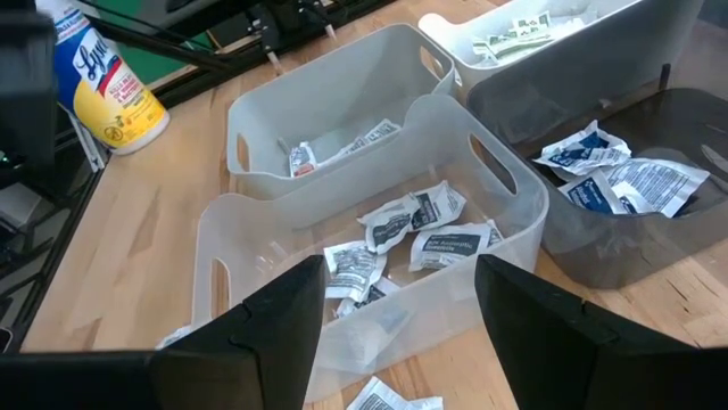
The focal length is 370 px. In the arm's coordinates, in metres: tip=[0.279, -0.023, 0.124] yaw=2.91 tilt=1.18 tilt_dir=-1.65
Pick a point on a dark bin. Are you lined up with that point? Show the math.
Dark bin: pixel (620, 181)
Spot straight below the gripper: (480, 400)
Gap right in the picture ≈ 0.110 m
Gap up in the picture ≈ 0.104 m
Picture right, in the arm's axes = (cos(yaw), sin(yaw)) = (cos(2.91), sin(2.91)) = (-0.973, 0.230)
Picture up, in the arm's axes = (-sin(yaw), cos(yaw)) = (-0.230, -0.973)
Move = gap right × picture right + gap up × picture up = 0.110 × (-0.973, 0.230) + 0.104 × (-0.230, -0.973) = (-0.131, -0.076) m
Goal = tip + move = (0.279, -0.023) + (-0.131, -0.076) = (0.148, -0.099) m
Length of the move = √((-0.131)² + (-0.076)²) = 0.151 m
Lined up (within 0.02 m)? 0.151 ≥ 0.02, so no
